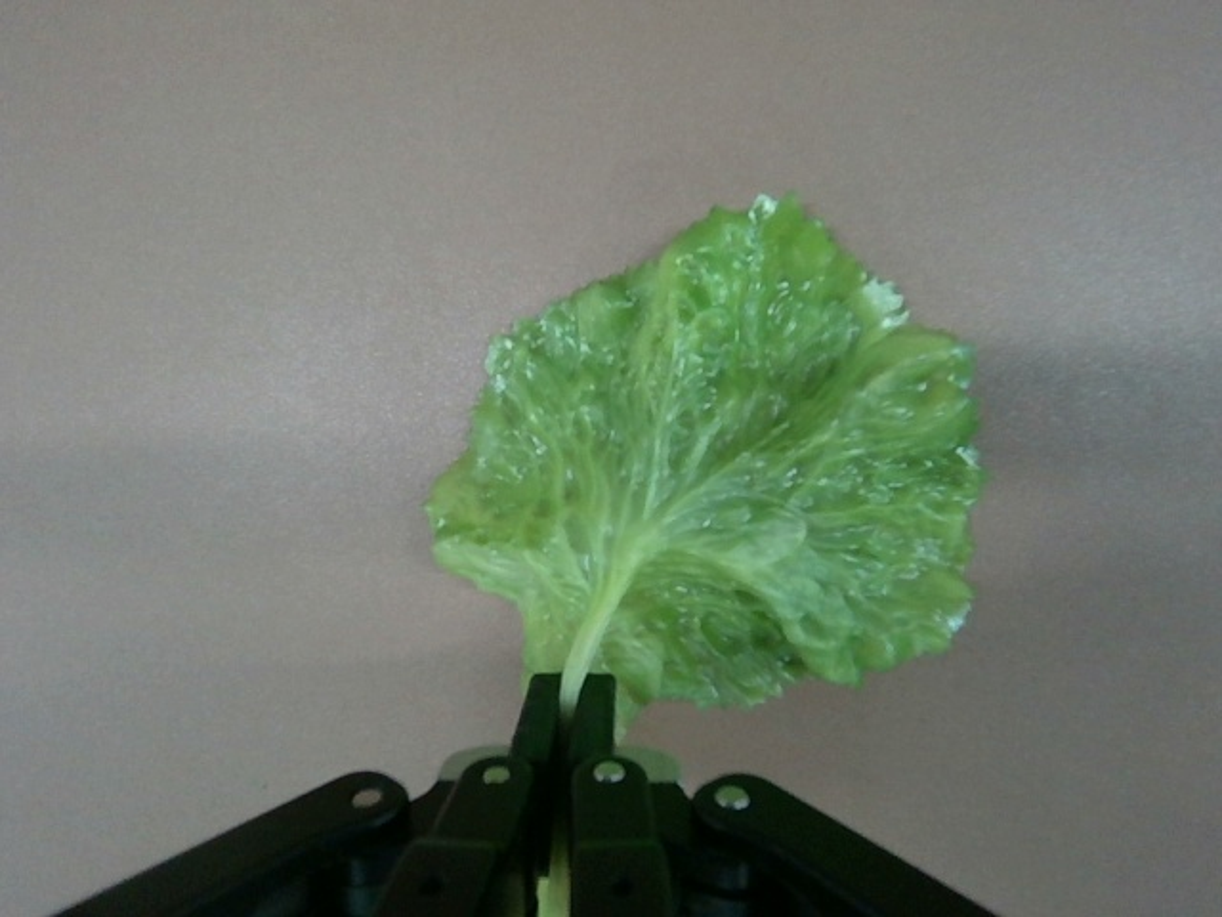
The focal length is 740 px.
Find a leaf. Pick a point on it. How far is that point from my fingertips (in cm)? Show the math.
Where the fingertips would meet: pixel (570, 746), depth ≈ 16.4 cm
Leaf: pixel (726, 480), depth ≈ 16.1 cm
Ahead = object depth - fingertip depth = 16.1 - 16.4 = -0.3 cm
Right of the fingertips ≈ 3.4 cm
Down from the fingertips ≈ -5.9 cm
Total distance = √(ahead² + right² + down²) = √((-0.3)² + 3.4² + (-5.9)²) = 6.8 cm
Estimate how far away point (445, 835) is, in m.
0.099
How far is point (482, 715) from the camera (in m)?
0.190
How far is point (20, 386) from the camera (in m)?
0.194
